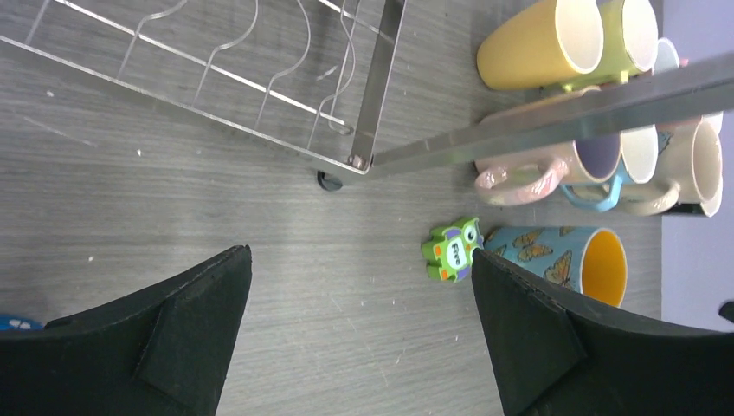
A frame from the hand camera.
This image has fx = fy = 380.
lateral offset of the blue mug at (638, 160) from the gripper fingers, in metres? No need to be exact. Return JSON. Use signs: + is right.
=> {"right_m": 0.29}
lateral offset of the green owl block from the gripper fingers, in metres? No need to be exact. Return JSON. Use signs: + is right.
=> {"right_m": 0.09}
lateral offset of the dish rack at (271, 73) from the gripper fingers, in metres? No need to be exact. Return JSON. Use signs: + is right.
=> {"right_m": -0.07}
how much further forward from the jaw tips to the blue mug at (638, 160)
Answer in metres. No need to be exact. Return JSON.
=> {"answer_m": 0.21}
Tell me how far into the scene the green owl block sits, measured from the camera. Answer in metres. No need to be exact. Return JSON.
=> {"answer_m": 0.37}
